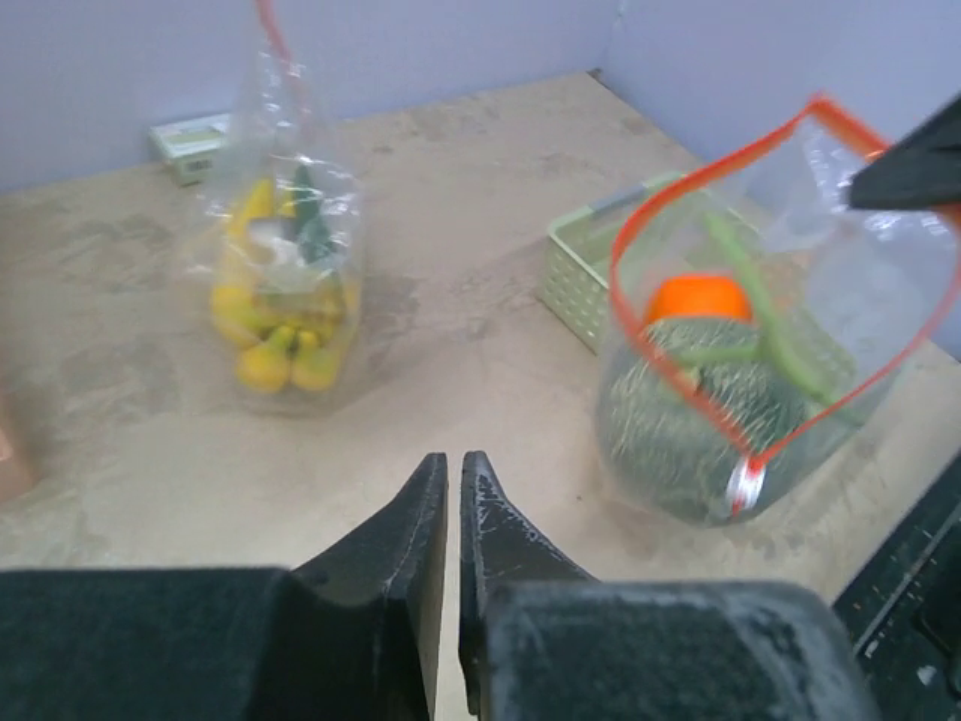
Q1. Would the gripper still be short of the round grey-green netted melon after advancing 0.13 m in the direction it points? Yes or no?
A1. No.

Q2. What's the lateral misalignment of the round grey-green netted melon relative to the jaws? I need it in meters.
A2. 0.108 right

